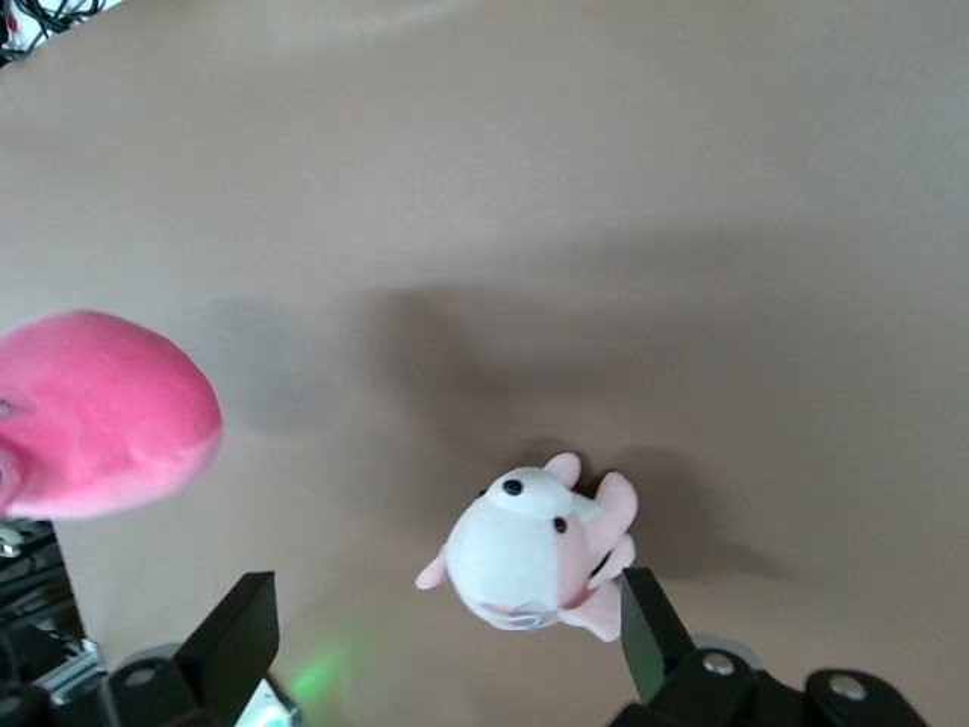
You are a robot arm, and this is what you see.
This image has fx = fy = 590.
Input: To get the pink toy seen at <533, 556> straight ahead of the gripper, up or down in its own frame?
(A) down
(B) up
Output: A
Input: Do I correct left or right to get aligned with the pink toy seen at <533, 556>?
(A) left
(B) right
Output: B
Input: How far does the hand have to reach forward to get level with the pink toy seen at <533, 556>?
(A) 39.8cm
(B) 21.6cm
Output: B
